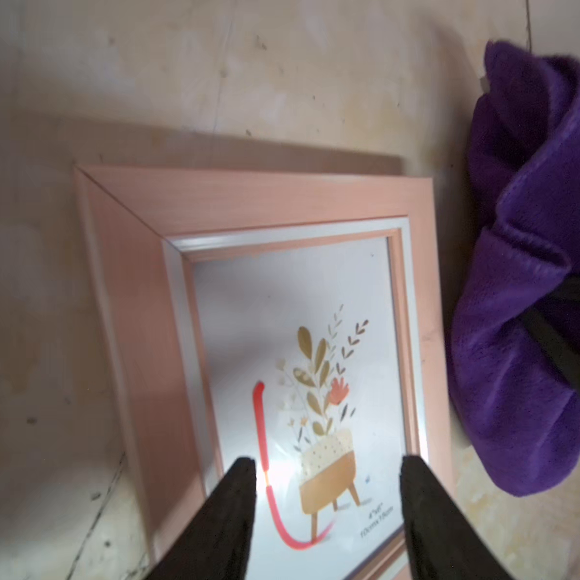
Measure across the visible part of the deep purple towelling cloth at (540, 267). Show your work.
Real size ~ 22.1 cm
Opposite edges: (520, 495), (560, 57)
Size in pixels = sqrt((560 - 520)**2 + (495 - 57)**2) = 440 px
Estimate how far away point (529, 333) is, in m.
0.169
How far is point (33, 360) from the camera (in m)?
0.090
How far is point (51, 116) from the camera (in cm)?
9.0
